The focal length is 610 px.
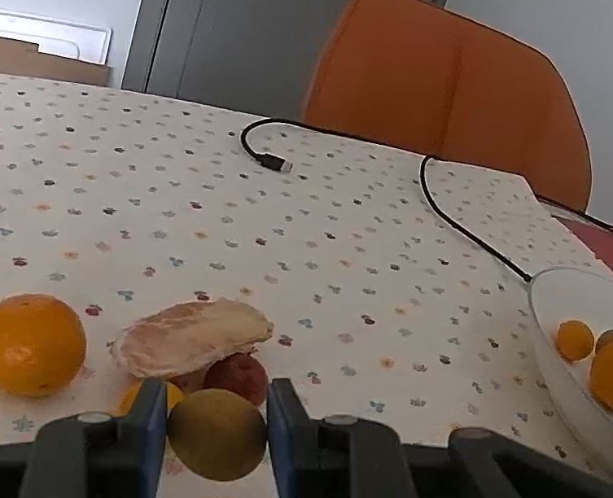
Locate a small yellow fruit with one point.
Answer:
(137,397)

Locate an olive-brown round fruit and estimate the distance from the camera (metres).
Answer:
(216, 434), 0.129 metres

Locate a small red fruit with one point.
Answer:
[236, 376]

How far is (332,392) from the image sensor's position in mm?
260

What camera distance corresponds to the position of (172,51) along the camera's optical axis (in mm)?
1619

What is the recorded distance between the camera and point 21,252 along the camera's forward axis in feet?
0.865

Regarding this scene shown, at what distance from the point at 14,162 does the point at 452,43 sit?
669 millimetres

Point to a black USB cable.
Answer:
(422, 185)

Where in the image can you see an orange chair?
[450,96]

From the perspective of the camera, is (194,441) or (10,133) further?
(10,133)

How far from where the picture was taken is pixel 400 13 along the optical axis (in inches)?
30.23

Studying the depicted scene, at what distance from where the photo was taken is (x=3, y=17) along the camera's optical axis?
1.423 metres

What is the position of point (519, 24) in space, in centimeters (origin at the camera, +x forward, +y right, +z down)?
(143.3, 56.7, -57.3)

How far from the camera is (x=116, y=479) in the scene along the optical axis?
93 mm

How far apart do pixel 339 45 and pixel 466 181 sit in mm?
245

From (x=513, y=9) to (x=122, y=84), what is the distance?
110.3 cm

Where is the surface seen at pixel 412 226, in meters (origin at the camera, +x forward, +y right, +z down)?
(0.451, 0.080, -0.017)

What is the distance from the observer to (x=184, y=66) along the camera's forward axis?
1.649 m

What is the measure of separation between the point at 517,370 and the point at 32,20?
1.583 metres

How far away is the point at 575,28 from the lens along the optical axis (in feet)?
4.083

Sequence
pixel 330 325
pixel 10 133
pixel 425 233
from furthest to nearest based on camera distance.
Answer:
pixel 425 233
pixel 10 133
pixel 330 325

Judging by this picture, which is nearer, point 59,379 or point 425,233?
point 59,379
